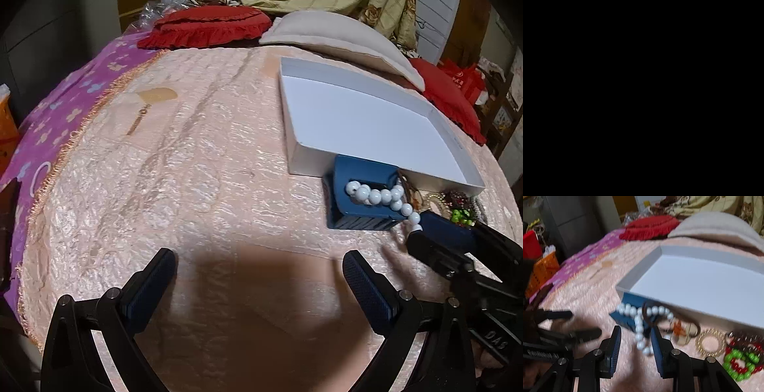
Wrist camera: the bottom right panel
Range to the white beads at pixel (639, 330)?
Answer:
126 millimetres.
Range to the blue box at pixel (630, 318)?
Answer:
151 millimetres.
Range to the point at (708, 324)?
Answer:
139 millimetres.
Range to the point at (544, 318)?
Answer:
145 millimetres.
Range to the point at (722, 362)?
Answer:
100 millimetres.
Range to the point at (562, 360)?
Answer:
57 millimetres.
